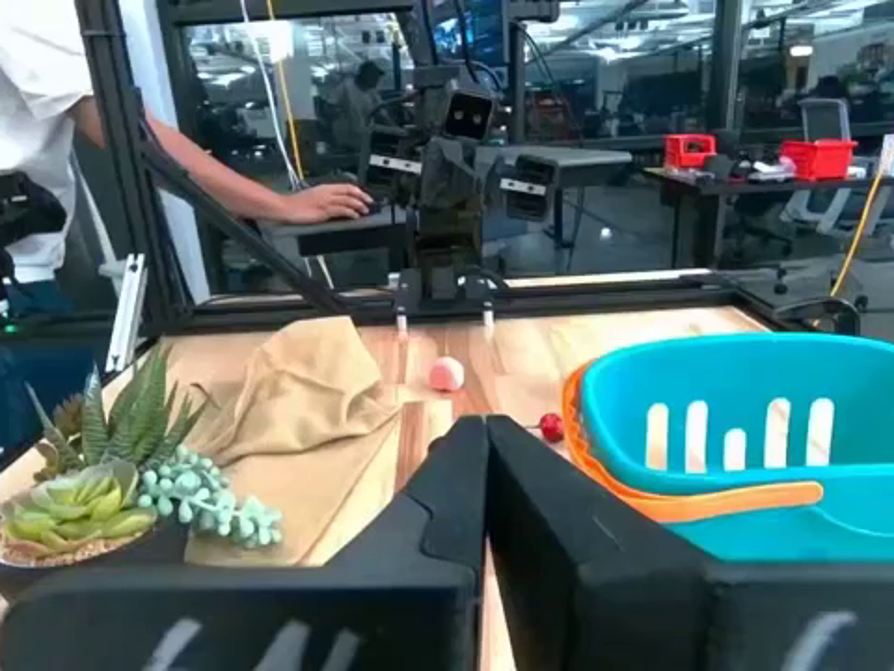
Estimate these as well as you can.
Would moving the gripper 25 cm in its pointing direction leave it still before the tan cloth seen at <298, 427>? Yes
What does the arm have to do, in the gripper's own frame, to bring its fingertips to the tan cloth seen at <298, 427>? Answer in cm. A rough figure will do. Left by 12 cm, down by 18 cm, forward by 33 cm
